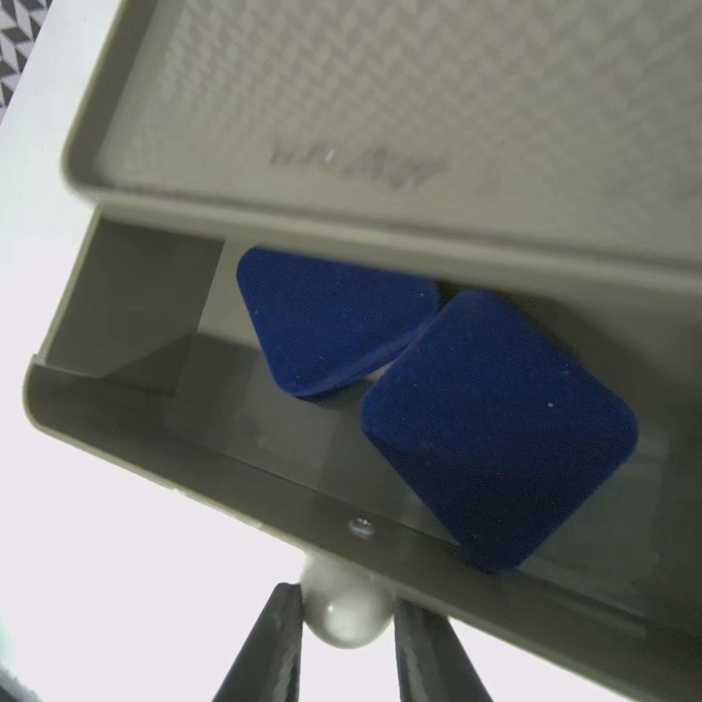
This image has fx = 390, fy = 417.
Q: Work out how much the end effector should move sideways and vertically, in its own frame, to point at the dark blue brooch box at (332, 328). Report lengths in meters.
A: left 0.002 meters / up 0.039 meters
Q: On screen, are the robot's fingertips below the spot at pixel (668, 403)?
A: yes
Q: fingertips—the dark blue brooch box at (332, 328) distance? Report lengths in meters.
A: roughly 0.074 meters
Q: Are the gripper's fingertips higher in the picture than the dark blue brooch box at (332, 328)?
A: no
